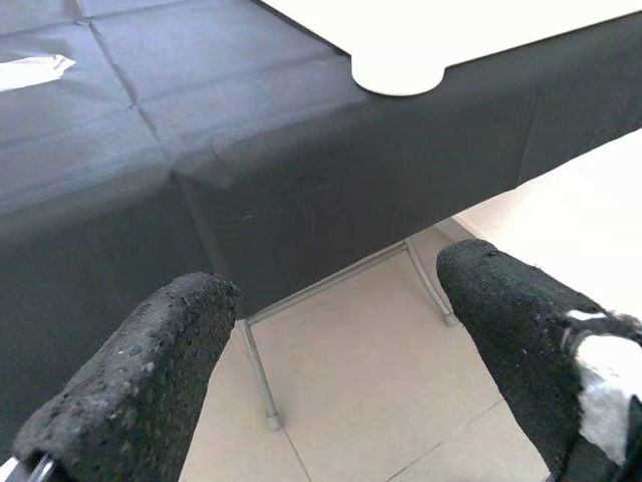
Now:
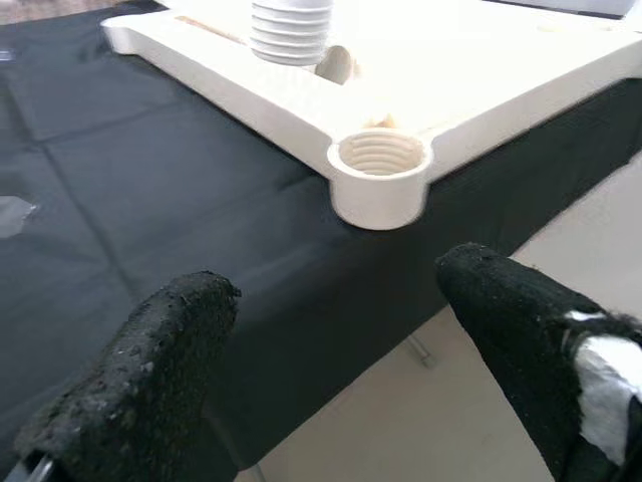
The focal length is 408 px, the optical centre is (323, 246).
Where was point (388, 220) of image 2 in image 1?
[401, 79]
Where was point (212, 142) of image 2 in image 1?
[246, 25]
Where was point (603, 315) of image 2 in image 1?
on the gripper
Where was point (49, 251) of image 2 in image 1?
[80, 92]
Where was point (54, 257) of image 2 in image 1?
[84, 97]
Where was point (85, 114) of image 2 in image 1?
[132, 2]
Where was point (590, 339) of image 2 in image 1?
on the gripper
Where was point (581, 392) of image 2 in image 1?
on the gripper
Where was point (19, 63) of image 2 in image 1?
out of view
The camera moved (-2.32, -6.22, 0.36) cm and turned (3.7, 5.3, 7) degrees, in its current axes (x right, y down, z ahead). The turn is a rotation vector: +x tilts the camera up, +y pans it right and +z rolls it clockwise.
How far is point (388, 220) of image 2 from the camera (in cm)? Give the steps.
Match in image 1: (401, 79)
Lens distortion: small
Corrected for the turn = (401, 79) rotated by (-3.7, -5.3, -7) degrees = (343, 105)
Shift in y = 105 − 220 = -115 px
Pixels from centre = 105 − 246 = -141 px
Depth = (focal length × move down − pixels from centre × move ahead) ÷ shift = (408 × (-6.22) − (-141) × 0.36) ÷ (-115) = (-2537.76 − (-50.76)) ÷ (-115) = -2487 ÷ (-115) = 21.6 cm
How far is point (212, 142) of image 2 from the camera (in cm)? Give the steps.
Match in image 1: (246, 25)
Lens distortion: small
Corrected for the turn = (246, 25) rotated by (-3.7, -5.3, -7) degrees = (184, 66)
Shift in y = 66 − 142 = -76 px
Pixels from centre = 66 − 246 = -180 px
Depth = (focal length × move down − pixels from centre × move ahead) ÷ shift = (408 × (-6.22) − (-180) × 0.36) ÷ (-76) = (-2537.76 − (-64.8)) ÷ (-76) = -2472.96 ÷ (-76) = 32.5 cm
